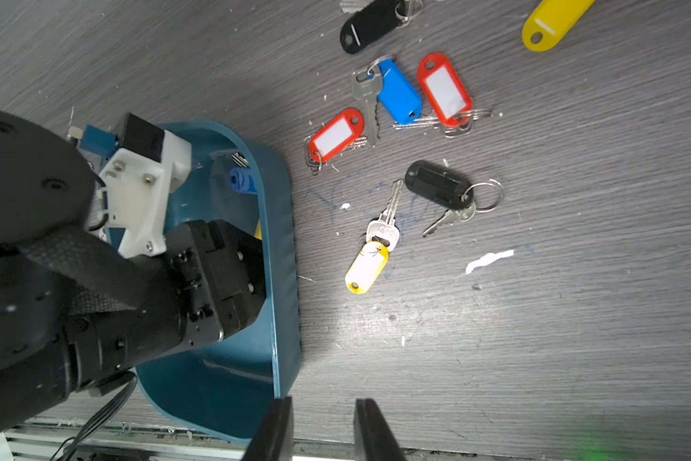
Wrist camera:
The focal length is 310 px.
Query: Estimate how far from the lens the blue tag located at (400,97) is.
Result: about 223 mm
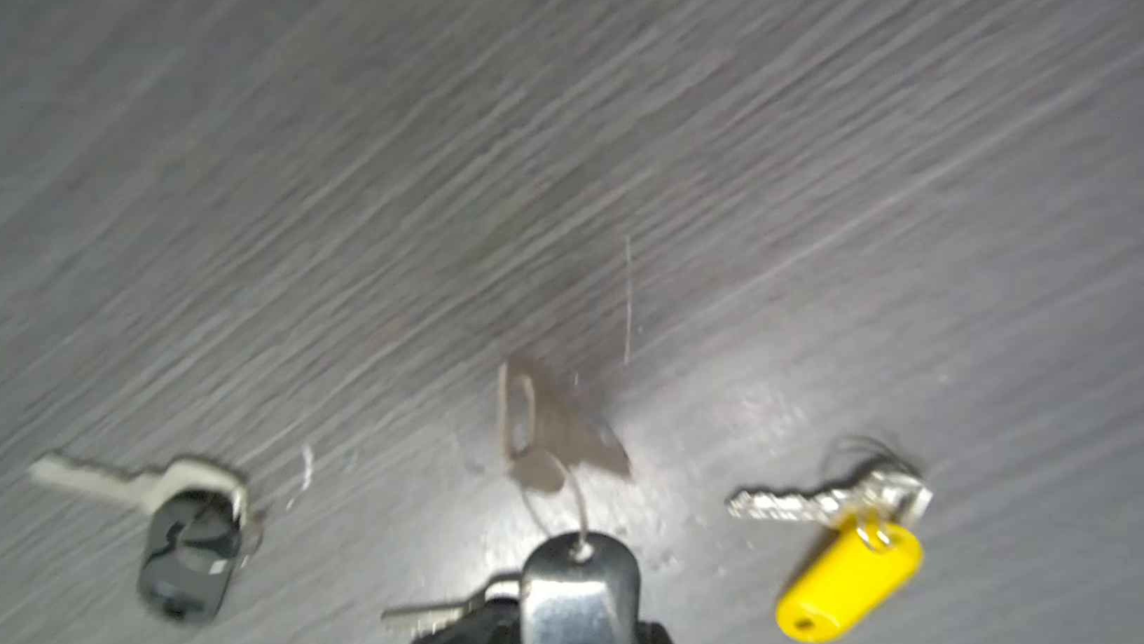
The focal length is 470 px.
Query: Estimate how far from the lens the yellow tag located at (852,579) is.
Result: about 136 mm
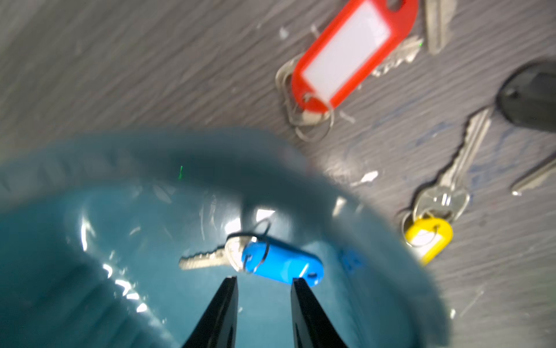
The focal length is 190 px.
Query: Estimate how far from the lens the yellow tag located at (429,235) is.
Result: about 96 mm
